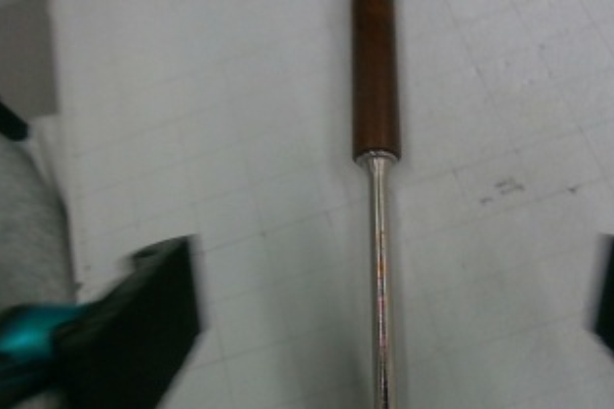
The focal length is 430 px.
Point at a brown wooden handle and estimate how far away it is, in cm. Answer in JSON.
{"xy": [374, 30], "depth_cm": 16.2}
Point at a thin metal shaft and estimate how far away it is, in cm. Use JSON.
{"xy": [376, 162], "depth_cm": 15.0}
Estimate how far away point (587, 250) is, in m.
0.136
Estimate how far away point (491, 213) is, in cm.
14.4
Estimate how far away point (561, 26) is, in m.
0.160
